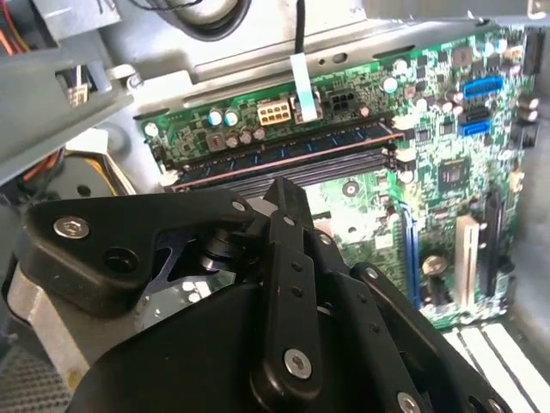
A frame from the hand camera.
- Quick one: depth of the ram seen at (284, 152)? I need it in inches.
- Maybe 7.9 in.
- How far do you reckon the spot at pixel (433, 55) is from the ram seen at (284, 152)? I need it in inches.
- Close to 4.1 in.
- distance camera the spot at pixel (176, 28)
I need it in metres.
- The spot at pixel (176, 28) sits about 0.200 m away.
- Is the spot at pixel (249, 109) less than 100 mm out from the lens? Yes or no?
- No
